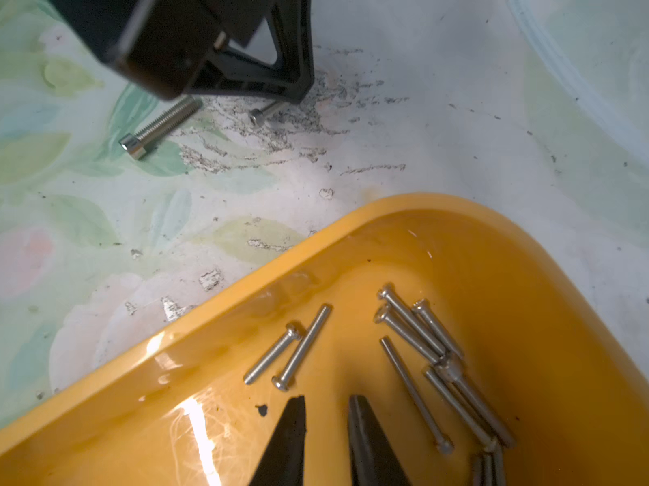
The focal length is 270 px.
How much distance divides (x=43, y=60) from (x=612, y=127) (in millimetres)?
375

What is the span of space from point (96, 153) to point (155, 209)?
0.166ft

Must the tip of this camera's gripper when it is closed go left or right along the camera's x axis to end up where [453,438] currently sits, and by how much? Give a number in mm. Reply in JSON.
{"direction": "right", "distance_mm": 64}

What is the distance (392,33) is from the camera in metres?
0.198

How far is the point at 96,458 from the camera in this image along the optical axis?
121 mm

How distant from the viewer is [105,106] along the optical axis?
16.9cm

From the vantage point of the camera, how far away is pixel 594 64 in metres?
0.203

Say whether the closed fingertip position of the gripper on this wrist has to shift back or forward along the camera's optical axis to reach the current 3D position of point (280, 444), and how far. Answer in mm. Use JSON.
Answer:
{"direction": "back", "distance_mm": 24}

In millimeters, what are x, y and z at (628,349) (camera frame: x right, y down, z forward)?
(169, 55, 152)

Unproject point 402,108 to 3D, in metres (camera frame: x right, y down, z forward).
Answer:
(0.051, -0.082, 0.183)

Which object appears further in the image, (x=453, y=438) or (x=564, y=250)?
(x=564, y=250)

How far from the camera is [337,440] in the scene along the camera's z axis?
0.129 m

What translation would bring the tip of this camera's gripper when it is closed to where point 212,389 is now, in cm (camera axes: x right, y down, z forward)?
(-5.4, 1.4, 3.8)

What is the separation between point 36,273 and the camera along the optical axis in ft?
0.464

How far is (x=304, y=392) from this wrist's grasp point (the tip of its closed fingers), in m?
0.044

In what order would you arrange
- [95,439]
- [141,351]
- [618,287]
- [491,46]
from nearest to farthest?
1. [141,351]
2. [95,439]
3. [618,287]
4. [491,46]

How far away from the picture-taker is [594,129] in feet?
0.619

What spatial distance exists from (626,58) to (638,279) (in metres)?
0.155

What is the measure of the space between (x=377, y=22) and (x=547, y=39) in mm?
125

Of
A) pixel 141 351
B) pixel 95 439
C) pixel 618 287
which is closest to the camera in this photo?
pixel 141 351

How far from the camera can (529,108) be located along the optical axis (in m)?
0.189

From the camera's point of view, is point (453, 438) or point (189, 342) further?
point (453, 438)

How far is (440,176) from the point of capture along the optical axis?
17.2cm

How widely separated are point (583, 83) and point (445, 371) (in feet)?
0.704

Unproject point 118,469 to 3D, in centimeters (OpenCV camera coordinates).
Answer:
(-9.5, 9.8, 12.1)

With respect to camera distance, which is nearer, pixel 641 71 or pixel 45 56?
pixel 45 56

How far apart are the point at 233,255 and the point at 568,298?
0.145m
